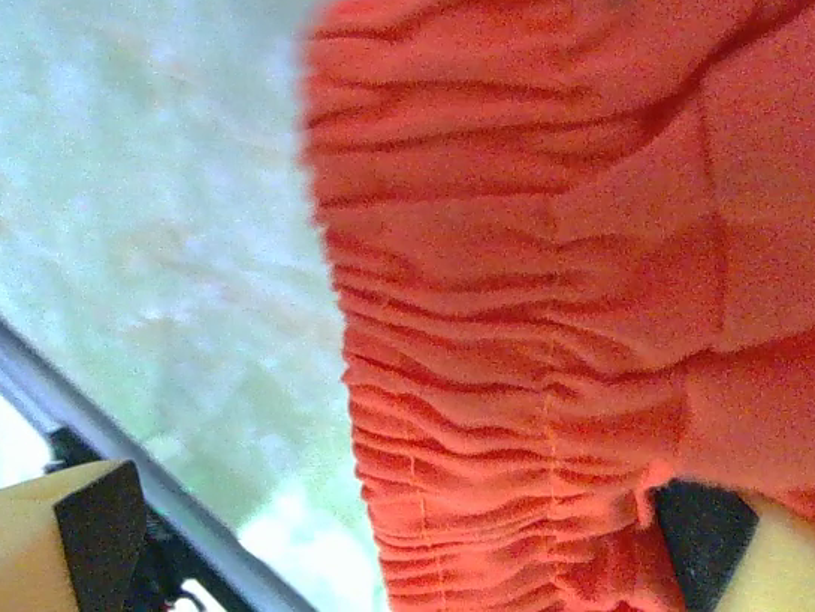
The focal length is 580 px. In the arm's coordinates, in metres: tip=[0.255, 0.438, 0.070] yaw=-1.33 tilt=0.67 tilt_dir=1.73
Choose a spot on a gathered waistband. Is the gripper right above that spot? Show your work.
Gathered waistband: at (506, 418)
Where the gripper would land: (489, 396)
Offset right in the picture ~ 0.003 m
Offset up in the picture ~ -0.004 m
Picture right, in the arm's axes = (cos(yaw), sin(yaw)) = (cos(-1.33), sin(-1.33)) = (0.238, -0.971)
Picture up, in the arm's axes = (-sin(yaw), cos(yaw)) = (0.971, 0.238)
Move = offset right * picture right + offset up * picture up = 0.003 * (0.238, -0.971) + (-0.004) * (0.971, 0.238) = (-0.003, -0.004) m
Target = tip + move = (0.255, 0.438) + (-0.003, -0.004) = (0.252, 0.434) m
Distance to move = sqrt((-0.003)**2 + (-0.004)**2) = 0.005 m
Lined up (within 0.02 m)? 0.005 < 0.02, so yes
